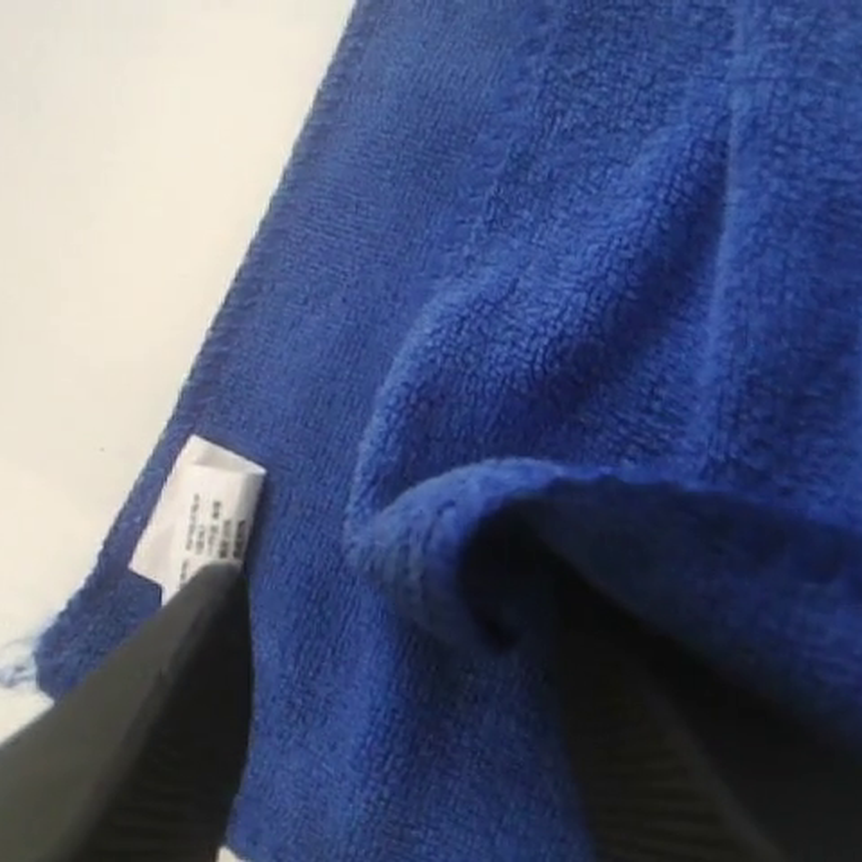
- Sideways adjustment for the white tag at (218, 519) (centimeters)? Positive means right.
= -3.0
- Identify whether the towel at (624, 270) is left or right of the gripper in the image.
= right
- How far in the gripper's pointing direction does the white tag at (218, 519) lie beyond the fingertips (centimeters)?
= 2.9
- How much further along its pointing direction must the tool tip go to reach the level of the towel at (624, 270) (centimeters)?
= 1.5
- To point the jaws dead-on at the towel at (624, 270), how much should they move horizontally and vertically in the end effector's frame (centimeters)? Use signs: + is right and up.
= 3.0, 4.6
